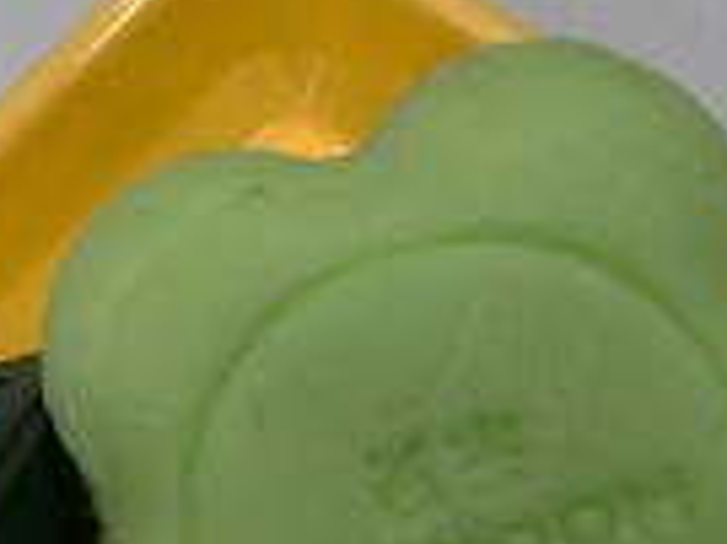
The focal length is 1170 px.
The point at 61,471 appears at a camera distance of 8.3cm.
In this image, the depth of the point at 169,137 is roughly 17.4cm.
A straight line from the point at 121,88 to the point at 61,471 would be 9.1cm long.
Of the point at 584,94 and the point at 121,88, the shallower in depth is the point at 584,94.
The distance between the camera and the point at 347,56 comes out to 17.3cm.
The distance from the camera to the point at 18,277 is 16.3cm.
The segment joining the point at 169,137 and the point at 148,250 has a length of 10.1cm.
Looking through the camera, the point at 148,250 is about 7.5cm away.
